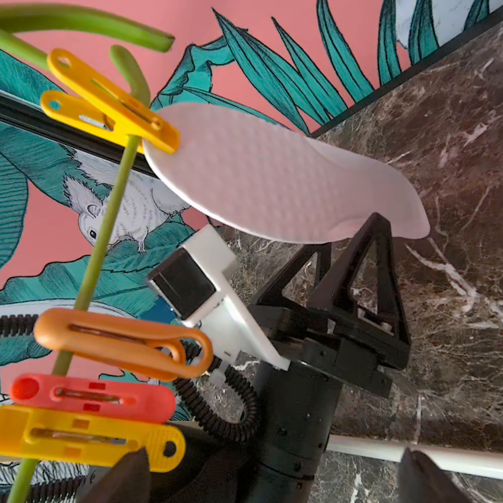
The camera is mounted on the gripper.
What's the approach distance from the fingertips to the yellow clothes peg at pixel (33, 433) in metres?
0.009
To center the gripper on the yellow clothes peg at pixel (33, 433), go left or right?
left
